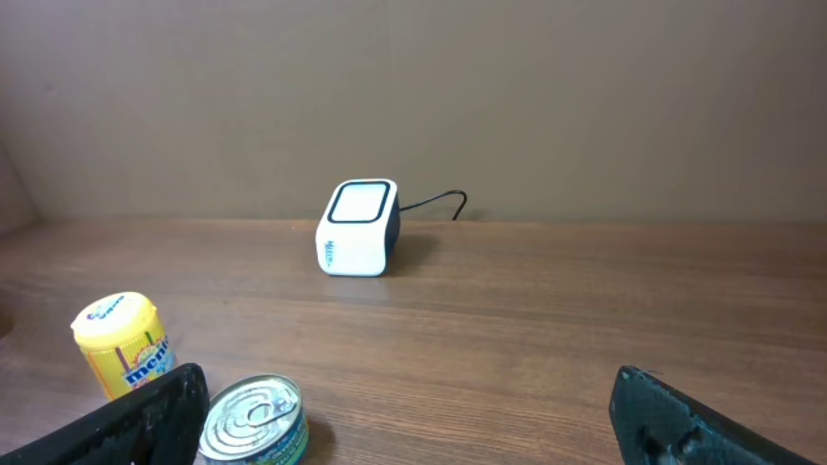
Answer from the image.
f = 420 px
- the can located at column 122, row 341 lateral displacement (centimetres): left: 22.2
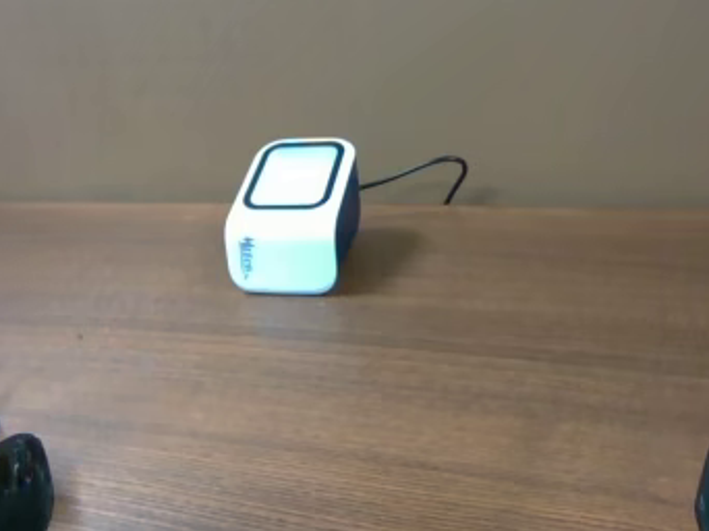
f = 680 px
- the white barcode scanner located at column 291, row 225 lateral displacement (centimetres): left: 6.5
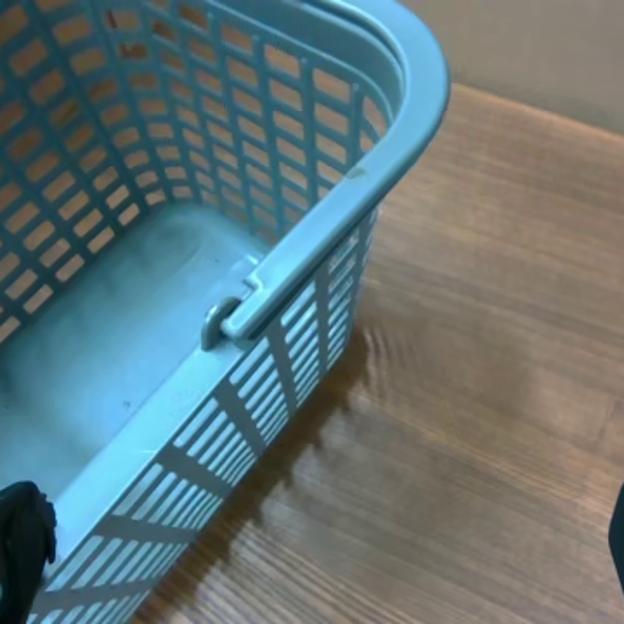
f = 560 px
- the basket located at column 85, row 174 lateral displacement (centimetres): left: 19.5
